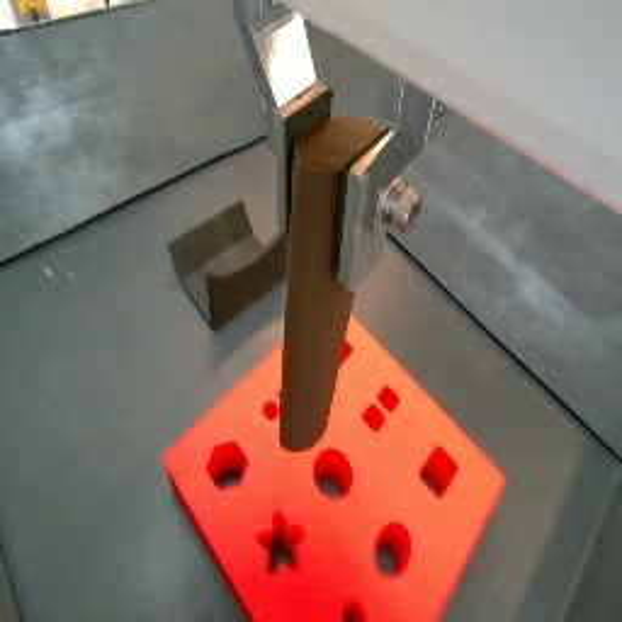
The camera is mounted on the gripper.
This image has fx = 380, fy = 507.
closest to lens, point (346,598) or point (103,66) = point (346,598)
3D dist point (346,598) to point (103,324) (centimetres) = 36
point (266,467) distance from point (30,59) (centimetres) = 51
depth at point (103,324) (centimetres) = 46
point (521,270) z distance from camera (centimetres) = 50
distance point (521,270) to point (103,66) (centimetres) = 62
